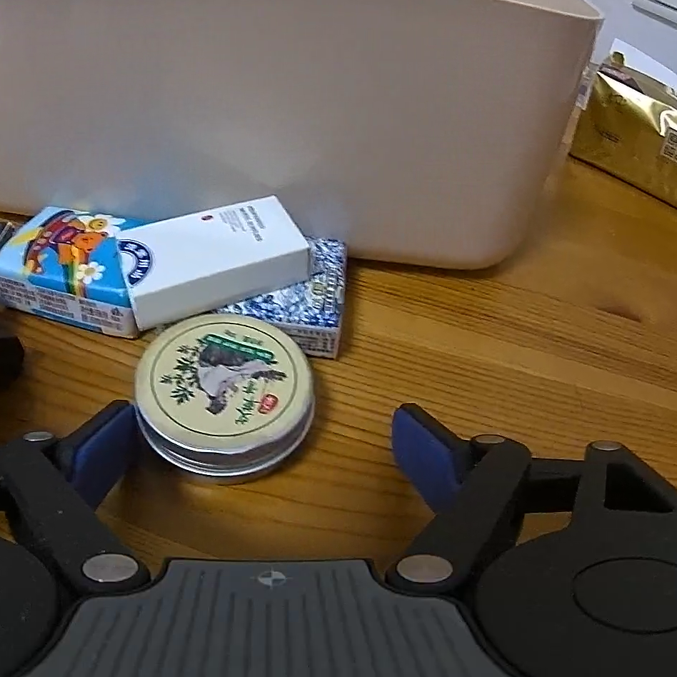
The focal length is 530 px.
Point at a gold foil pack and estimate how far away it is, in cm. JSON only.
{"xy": [650, 134], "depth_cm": 25.9}
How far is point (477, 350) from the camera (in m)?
0.188
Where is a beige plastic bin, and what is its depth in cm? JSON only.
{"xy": [392, 86], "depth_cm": 15.4}
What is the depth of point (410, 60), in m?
0.146
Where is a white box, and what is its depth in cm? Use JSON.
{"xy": [182, 266], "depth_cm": 16.3}
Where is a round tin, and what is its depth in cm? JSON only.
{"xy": [226, 401], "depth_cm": 14.6}
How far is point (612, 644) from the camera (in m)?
0.038
